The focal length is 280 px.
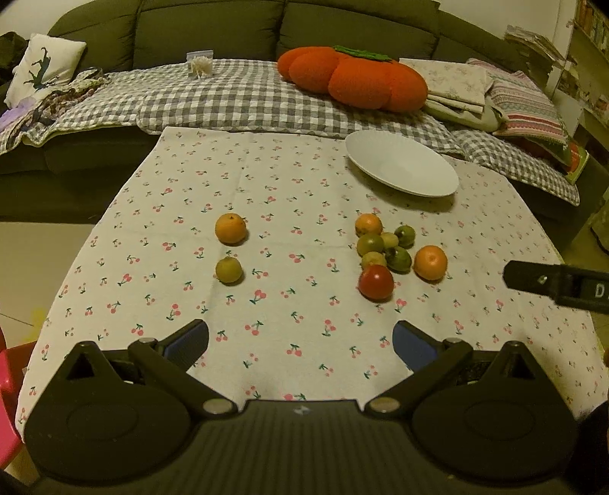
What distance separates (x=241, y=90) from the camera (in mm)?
508

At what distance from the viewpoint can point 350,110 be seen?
53.8 cm

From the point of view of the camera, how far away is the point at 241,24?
2.427 ft

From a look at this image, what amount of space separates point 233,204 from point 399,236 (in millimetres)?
220

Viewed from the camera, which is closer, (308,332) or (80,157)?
(308,332)

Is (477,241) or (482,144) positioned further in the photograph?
(482,144)

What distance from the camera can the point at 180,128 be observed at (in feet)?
1.565

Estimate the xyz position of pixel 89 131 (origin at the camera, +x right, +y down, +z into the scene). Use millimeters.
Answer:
(-487, -286, 470)

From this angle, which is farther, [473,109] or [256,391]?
[473,109]

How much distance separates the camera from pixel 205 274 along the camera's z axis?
287mm

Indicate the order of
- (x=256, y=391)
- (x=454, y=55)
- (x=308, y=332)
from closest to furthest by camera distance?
(x=256, y=391) → (x=308, y=332) → (x=454, y=55)

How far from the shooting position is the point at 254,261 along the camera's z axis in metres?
0.308

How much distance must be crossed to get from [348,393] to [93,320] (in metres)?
0.257

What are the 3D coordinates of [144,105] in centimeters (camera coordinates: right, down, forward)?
(-33.4, -32.0, 47.4)

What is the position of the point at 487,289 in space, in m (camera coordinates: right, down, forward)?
(0.247, 0.046, 0.316)

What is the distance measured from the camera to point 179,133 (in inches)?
18.66

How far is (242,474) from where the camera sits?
0.129 ft

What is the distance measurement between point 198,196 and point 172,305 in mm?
173

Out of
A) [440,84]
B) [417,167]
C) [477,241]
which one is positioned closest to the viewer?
[477,241]

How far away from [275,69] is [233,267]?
73.1 cm

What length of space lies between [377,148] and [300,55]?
0.272 meters

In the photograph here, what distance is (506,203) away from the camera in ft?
1.559

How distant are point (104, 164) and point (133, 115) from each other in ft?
0.495
